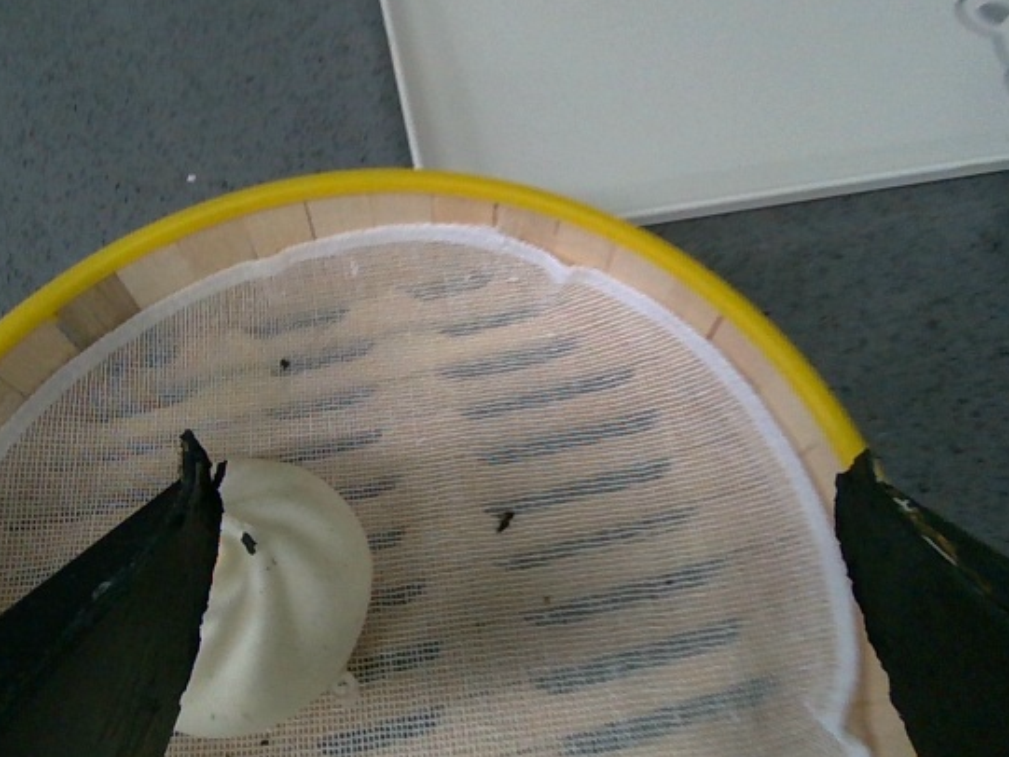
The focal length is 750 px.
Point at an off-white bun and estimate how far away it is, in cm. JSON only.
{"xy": [286, 616], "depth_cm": 14.7}
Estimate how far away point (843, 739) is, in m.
0.14
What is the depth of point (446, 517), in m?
0.19
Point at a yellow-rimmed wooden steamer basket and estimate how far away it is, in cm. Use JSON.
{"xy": [562, 429], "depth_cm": 20.3}
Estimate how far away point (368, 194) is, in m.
0.20
